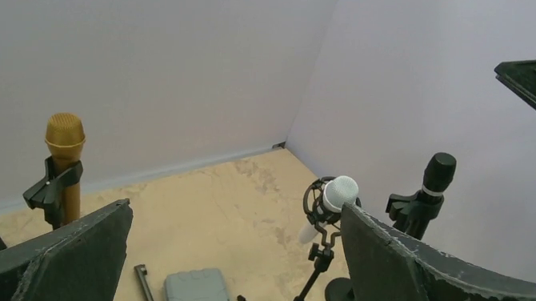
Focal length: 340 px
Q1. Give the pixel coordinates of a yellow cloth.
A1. There isn't a yellow cloth in this view.

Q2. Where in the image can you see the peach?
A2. I'd need a view that shows the peach, and this one doesn't.

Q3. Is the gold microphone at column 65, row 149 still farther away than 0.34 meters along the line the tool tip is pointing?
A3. no

